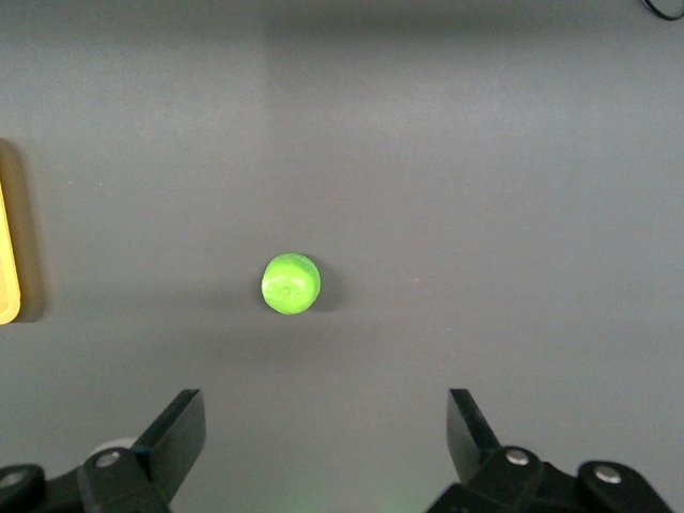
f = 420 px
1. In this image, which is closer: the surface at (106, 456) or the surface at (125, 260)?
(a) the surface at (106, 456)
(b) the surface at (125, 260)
(a)
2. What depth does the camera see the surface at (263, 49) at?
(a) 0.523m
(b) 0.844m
(a)
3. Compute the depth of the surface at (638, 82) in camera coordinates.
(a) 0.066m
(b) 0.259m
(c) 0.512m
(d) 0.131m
(c)
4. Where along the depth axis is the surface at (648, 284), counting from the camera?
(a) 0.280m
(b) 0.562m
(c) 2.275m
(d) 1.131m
(b)
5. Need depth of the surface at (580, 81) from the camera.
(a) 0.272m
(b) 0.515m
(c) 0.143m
(b)
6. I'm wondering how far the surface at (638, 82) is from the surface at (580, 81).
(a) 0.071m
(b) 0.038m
(a)
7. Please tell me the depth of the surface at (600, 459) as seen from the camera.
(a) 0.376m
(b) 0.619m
(b)
